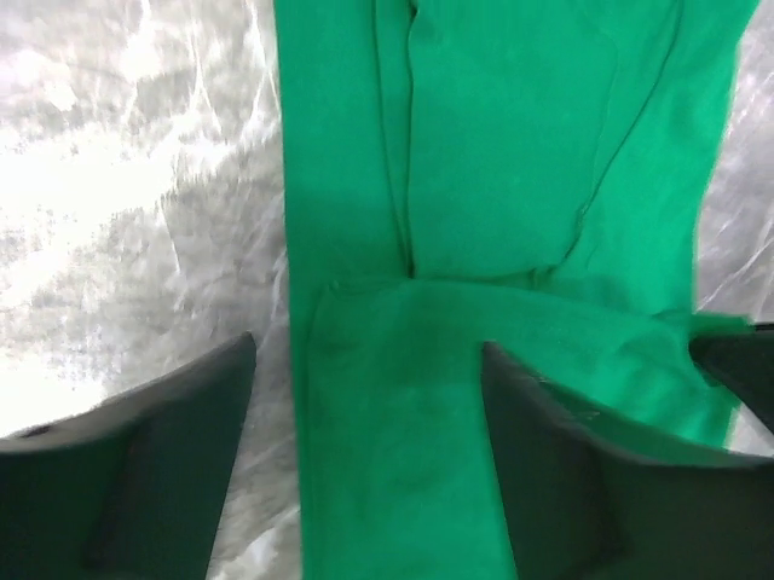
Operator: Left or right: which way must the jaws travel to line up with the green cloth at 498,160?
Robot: right
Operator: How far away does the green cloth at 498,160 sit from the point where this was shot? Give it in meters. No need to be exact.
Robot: 0.20 metres
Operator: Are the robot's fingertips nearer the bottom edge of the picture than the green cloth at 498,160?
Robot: yes
